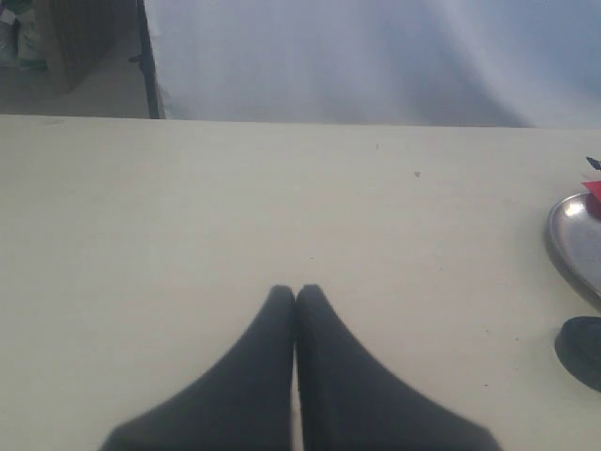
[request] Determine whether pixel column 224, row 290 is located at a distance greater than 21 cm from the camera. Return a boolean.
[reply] True
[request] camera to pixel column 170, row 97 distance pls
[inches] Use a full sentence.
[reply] Relative to the camera, pixel column 170, row 97 sits at a depth of 40.3 in.
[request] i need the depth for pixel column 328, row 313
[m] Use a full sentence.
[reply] From the viewpoint of this photo, pixel column 328, row 313 is 0.098 m away.
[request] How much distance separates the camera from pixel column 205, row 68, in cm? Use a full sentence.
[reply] Pixel column 205, row 68 has a depth from the camera of 99.7 cm.
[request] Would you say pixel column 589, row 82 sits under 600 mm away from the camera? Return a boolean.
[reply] False
